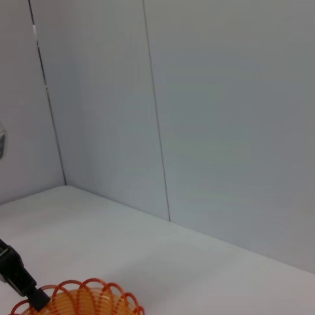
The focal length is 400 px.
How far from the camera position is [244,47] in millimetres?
481

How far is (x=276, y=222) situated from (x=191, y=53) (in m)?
0.255

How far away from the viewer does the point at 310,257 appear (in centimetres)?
48.8

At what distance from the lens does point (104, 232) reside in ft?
2.221

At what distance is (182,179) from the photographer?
24.86 inches

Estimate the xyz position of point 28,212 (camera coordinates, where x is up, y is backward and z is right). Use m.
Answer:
(-0.113, -0.825, -0.264)

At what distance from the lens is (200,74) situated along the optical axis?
0.547m

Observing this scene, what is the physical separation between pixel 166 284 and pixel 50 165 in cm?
55.0

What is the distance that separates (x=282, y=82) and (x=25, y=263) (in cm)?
45.2

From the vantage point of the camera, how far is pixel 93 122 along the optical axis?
0.808 m

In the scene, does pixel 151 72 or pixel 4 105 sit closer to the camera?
pixel 151 72

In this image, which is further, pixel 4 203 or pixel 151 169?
pixel 4 203

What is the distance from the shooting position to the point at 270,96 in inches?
18.55

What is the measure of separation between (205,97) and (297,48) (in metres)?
0.153

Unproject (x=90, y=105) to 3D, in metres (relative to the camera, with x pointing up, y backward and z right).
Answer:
(0.103, -0.801, -0.134)

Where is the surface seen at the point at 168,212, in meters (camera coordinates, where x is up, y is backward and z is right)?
(-0.095, -0.682, 0.019)

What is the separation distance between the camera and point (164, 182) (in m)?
0.672

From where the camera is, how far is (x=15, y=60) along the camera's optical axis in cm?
88.6

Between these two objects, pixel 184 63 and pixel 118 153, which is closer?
pixel 184 63

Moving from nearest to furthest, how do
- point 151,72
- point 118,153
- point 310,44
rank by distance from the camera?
point 310,44 < point 151,72 < point 118,153

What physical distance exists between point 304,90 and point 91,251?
387 millimetres

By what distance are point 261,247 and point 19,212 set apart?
0.518 m

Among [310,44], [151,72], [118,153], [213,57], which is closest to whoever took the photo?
[310,44]
